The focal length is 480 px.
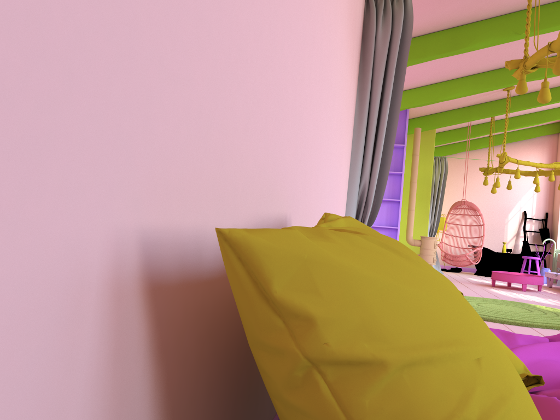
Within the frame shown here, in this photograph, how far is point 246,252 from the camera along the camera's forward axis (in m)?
0.61

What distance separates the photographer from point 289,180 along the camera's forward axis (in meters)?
1.61

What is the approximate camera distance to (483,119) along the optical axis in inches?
420

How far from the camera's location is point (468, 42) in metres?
5.39

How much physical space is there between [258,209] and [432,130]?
9.76 metres

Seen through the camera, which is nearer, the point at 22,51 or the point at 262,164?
the point at 22,51

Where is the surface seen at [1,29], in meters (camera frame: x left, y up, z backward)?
(0.24, 0.16, -0.41)

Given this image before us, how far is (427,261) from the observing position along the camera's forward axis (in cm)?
871

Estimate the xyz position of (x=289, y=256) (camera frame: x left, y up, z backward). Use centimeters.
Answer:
(-1, -5, -63)

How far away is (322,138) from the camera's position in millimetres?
2256

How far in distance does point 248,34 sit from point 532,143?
13.7 metres

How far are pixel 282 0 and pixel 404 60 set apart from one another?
279 cm

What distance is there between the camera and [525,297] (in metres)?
7.65

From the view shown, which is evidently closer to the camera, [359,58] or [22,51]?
[22,51]

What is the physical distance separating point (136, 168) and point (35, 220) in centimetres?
20

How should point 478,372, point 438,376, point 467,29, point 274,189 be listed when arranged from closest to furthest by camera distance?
point 438,376
point 478,372
point 274,189
point 467,29

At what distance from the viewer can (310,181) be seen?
2.02 metres

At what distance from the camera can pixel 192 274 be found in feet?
2.81

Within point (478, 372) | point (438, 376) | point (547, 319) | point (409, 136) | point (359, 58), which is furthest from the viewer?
point (409, 136)

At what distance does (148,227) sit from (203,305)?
0.29m

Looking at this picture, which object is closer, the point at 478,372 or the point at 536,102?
the point at 478,372

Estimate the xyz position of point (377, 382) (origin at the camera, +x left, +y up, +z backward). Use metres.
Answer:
(-0.13, -0.22, -0.64)

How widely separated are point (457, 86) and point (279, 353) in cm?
751
